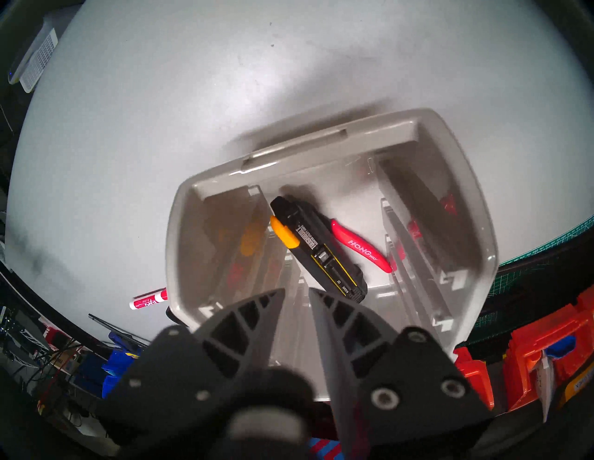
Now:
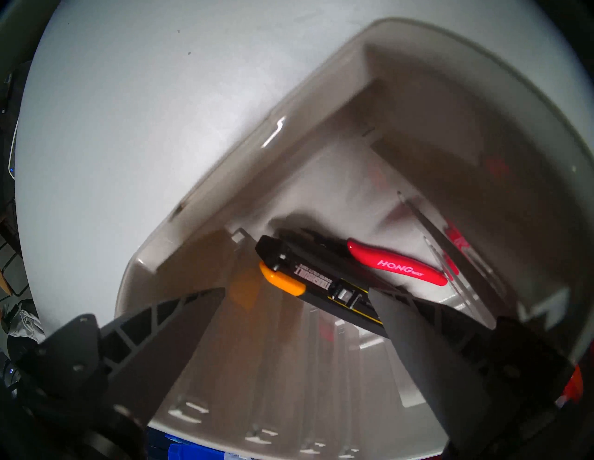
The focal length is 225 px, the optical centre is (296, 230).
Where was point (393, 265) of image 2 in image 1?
[358, 246]
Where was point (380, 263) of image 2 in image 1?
[350, 242]
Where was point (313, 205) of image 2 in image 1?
[319, 187]
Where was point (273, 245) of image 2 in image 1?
[285, 205]
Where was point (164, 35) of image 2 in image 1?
[257, 20]
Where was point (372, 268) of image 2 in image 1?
[343, 244]
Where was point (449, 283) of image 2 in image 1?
[391, 273]
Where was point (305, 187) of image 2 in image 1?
[318, 172]
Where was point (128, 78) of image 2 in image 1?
[211, 39]
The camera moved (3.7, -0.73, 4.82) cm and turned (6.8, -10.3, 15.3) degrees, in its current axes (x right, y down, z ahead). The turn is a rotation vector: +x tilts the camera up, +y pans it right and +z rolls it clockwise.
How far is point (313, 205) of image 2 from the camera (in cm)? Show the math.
Same point in image 1: (319, 187)
Lens distortion: small
With the camera's turn undone = (319, 187) rotated by (-6.8, 10.3, -15.3) degrees = (351, 203)
Disparity in x = 351 - 313 = 38 px
Pixels from centre = 351 - 296 = 55 px
Depth = (focal length × move right - pixels from centre × move ahead) / disparity = (225 × 3.7 - 55 × 4.82) / 38 = (832.5 - 265.1) / 38 = 567.4 / 38 = 14.9 cm
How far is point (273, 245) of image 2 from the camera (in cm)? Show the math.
Same point in image 1: (285, 205)
Lens distortion: small
With the camera's turn undone = (285, 205) rotated by (-6.8, 10.3, -15.3) degrees = (322, 230)
Disparity in x = 322 - 273 = 49 px
Pixels from centre = 322 - 296 = 26 px
Depth = (focal length × move right - pixels from centre × move ahead) / disparity = (225 × 3.7 - 26 × 4.82) / 49 = (832.5 - 125.32) / 49 = 707.18 / 49 = 14.4 cm
